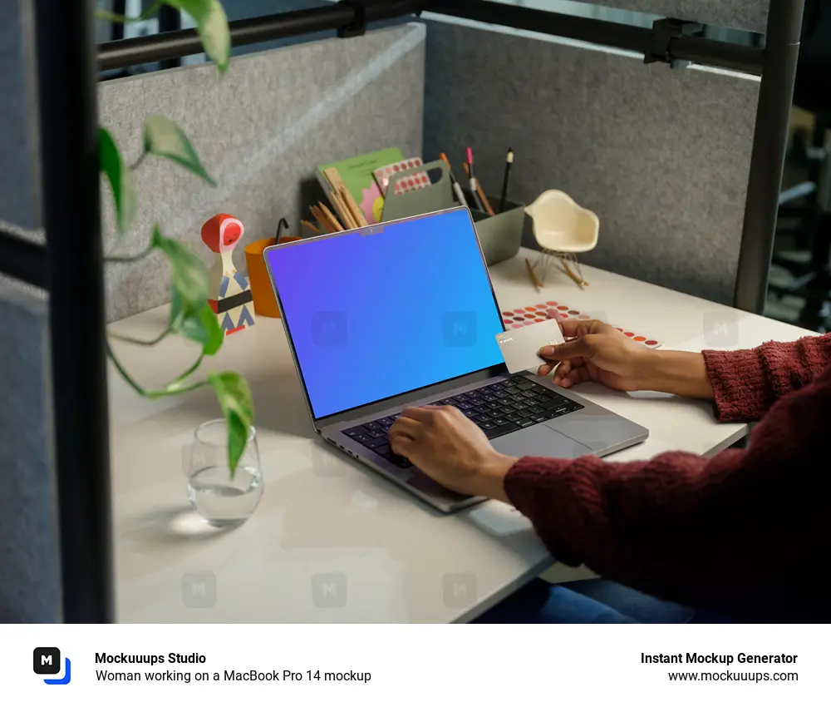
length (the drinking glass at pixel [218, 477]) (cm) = 10
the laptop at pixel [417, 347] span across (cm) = 25
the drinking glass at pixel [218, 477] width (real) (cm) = 7
